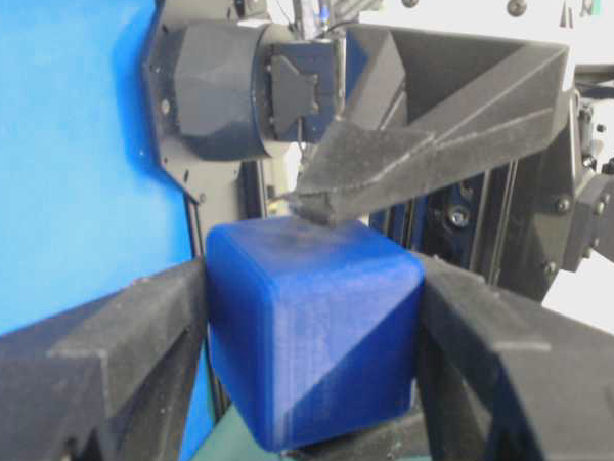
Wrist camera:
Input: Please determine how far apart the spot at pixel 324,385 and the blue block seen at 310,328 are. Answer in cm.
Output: 1.3 centimetres
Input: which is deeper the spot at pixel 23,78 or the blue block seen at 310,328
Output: the spot at pixel 23,78
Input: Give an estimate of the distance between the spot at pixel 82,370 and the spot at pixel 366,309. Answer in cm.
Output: 5.9 centimetres
